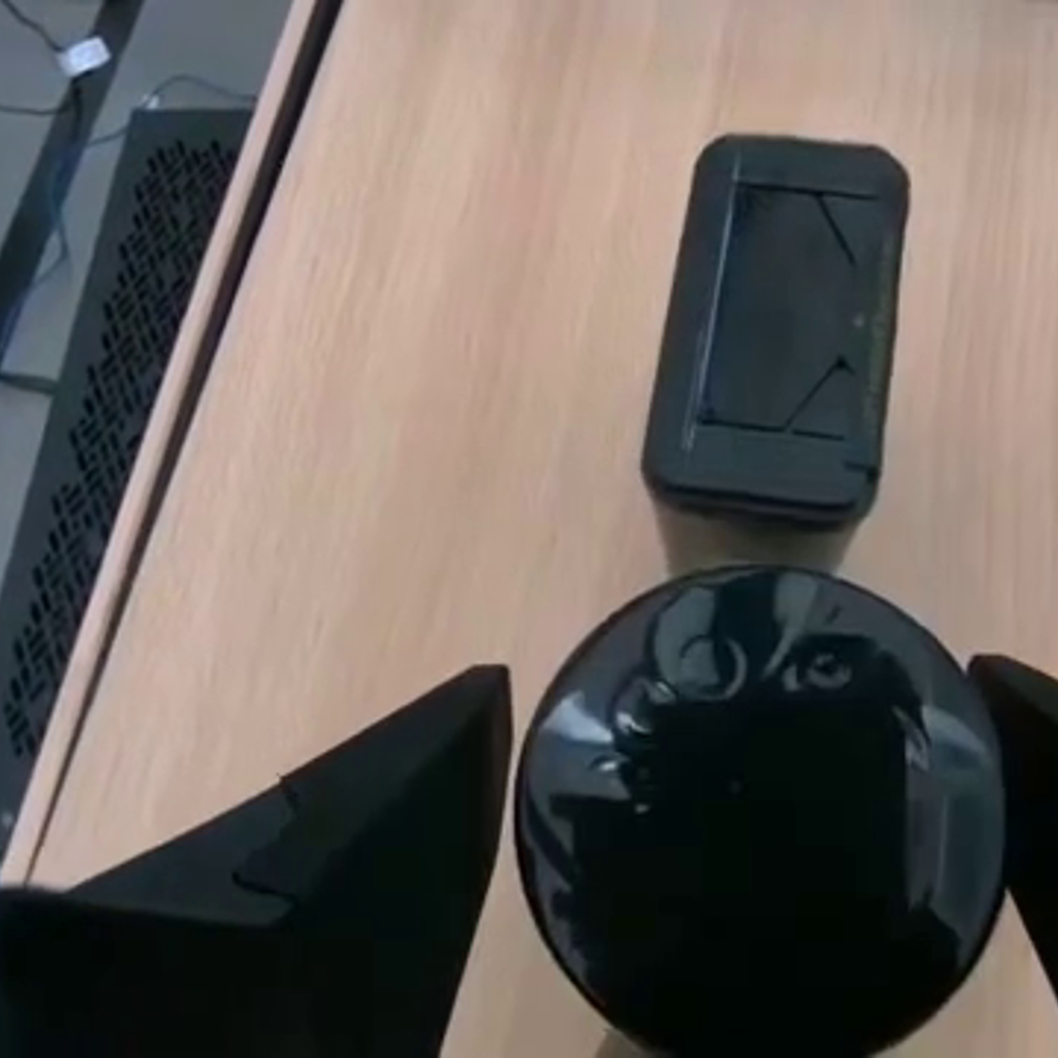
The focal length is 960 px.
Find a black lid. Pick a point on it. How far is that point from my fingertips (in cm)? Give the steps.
Where the fingertips would meet: pixel (752, 703), depth ≈ 11.0 cm
Black lid: pixel (756, 827), depth ≈ 8.4 cm
Forward = object depth − fingertip depth = 8.4 − 11.0 = -2.6 cm
Right of the fingertips ≈ -0.2 cm
Down from the fingertips ≈ 0.7 cm
Total distance = √(forward² + right² + down²) = √((-2.6)² + (-0.2)² + 0.7²) = 2.7 cm
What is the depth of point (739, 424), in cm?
12.3
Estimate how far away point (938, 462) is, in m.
0.207
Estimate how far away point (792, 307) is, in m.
0.127
